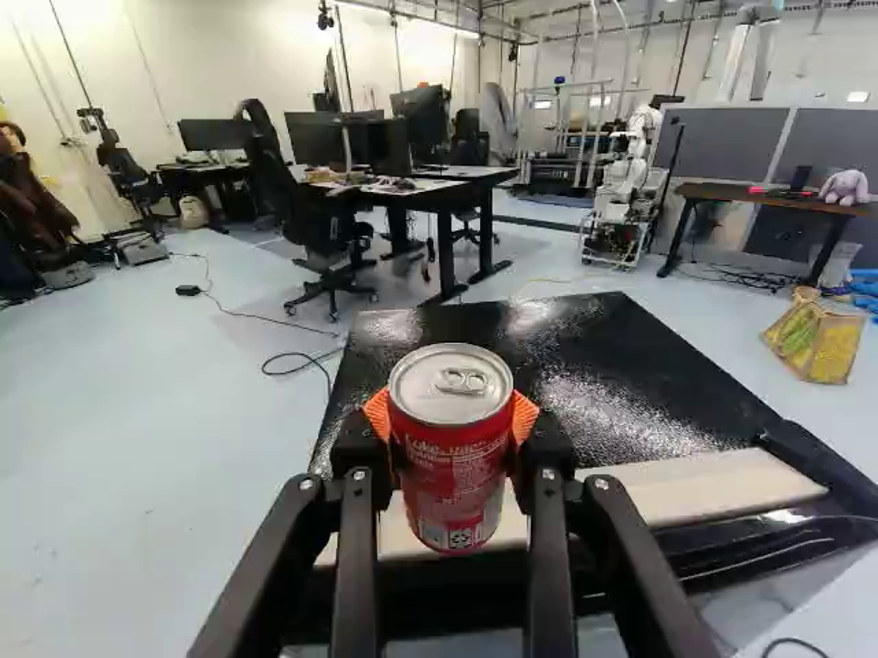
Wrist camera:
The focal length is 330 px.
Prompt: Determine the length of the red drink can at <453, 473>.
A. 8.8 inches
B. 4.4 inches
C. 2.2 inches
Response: B. 4.4 inches

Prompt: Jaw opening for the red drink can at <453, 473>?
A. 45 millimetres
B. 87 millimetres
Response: A. 45 millimetres

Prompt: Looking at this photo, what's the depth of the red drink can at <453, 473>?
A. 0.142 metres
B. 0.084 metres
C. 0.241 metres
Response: A. 0.142 metres

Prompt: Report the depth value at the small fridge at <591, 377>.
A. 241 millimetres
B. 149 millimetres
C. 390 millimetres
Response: C. 390 millimetres

